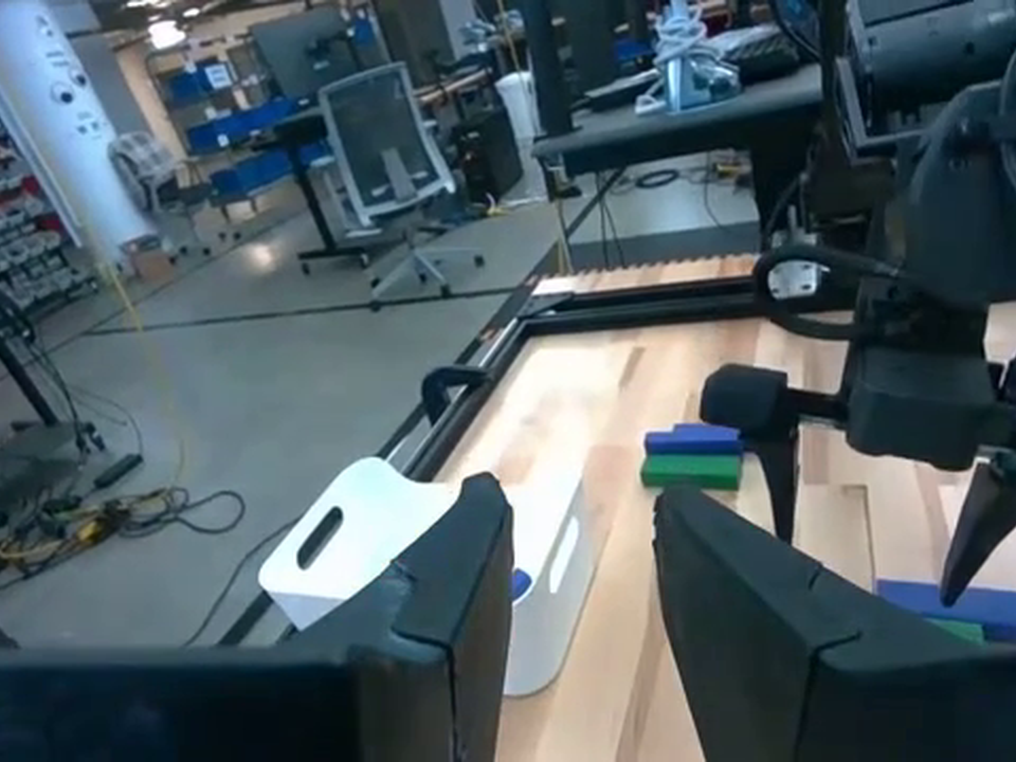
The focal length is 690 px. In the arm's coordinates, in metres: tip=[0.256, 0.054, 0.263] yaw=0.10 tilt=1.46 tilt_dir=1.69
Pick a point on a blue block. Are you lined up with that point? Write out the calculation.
Blue block: at (1004, 610)
Spot straight below the gripper: below the image
Gap right in the image ~ 0.185 m
Gap up in the image ~ 0.175 m
Image right, in the arm's axes = (cos(yaw), sin(yaw)) = (cos(0.10), sin(0.10)) = (0.995, 0.100)
Image up, in the arm's axes = (-sin(yaw), cos(yaw)) = (-0.100, 0.995)
Move = gap right * image right + gap up * image up = 0.185 * (0.995, 0.100) + 0.175 * (-0.100, 0.995) = (0.167, 0.193) m
Target = tip + move = (0.256, 0.054) + (0.167, 0.193) = (0.423, 0.247) m
Distance to move = sqrt(0.167**2 + 0.193**2) = 0.255 m
Lined up (within 0.02 m)? 0.255 >= 0.02, so no
